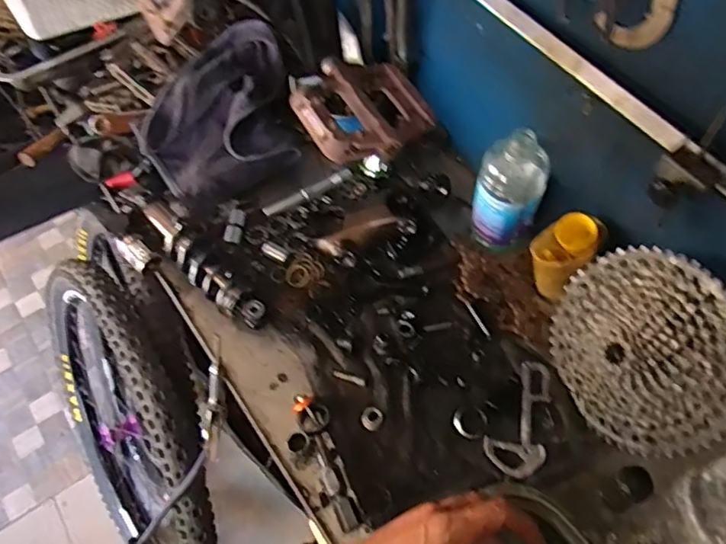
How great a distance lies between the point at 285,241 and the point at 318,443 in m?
0.27

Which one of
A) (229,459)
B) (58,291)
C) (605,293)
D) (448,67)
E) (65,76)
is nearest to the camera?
(605,293)

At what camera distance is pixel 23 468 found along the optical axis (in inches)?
56.07

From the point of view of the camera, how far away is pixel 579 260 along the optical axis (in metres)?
0.62

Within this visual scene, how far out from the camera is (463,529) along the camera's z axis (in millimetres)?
417

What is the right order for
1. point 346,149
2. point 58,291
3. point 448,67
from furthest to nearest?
point 58,291, point 448,67, point 346,149

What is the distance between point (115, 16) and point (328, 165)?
37.3 centimetres

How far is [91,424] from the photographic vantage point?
4.354 ft

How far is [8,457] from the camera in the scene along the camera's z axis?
1.44 metres

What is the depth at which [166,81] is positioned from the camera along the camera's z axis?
775 mm

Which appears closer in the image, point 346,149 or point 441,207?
point 346,149

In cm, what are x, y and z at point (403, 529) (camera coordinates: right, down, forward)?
(3.1, 19.7, 44.1)

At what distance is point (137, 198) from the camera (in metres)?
0.71

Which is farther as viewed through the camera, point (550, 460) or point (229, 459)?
point (229, 459)

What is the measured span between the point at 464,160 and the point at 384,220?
0.19 m

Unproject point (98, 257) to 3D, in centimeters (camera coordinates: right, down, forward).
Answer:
(-59.6, -3.2, 131.6)

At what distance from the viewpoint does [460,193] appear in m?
0.79

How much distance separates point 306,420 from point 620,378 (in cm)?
31.9

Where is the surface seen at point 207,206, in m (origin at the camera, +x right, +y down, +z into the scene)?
(-0.201, -0.086, 0.754)

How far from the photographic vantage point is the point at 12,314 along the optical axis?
5.465 ft

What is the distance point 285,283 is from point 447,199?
24.5 centimetres

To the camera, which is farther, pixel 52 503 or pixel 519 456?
pixel 52 503

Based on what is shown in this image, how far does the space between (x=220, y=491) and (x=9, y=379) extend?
0.68 metres
